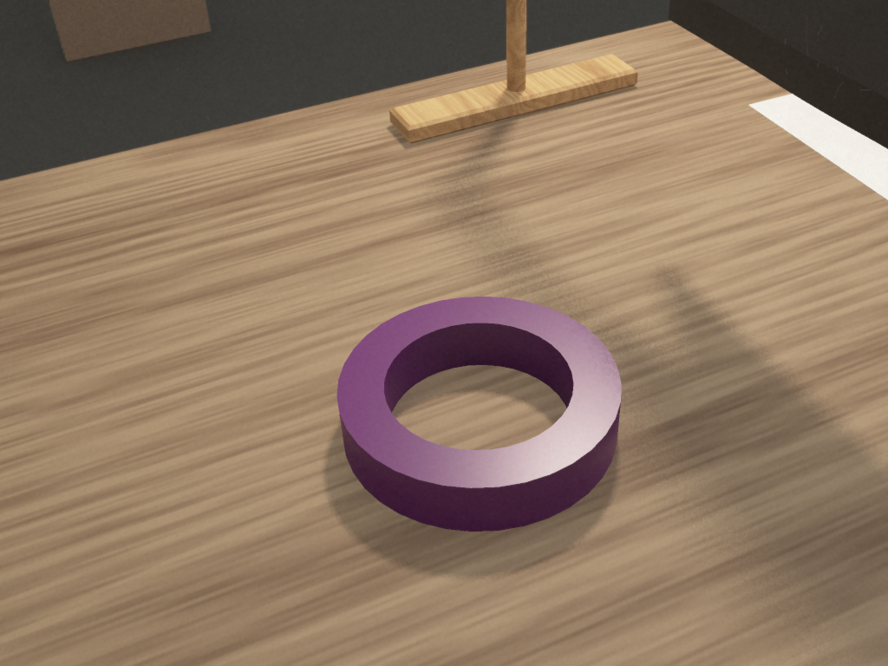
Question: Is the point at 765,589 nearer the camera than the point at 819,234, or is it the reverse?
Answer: Should be the point at 765,589.

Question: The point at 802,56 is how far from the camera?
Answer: 41.4 cm from the camera.

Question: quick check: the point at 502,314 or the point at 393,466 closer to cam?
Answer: The point at 393,466.

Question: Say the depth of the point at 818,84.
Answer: 41.1 cm or so.

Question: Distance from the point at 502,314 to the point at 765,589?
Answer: It comes to 15.7 cm.

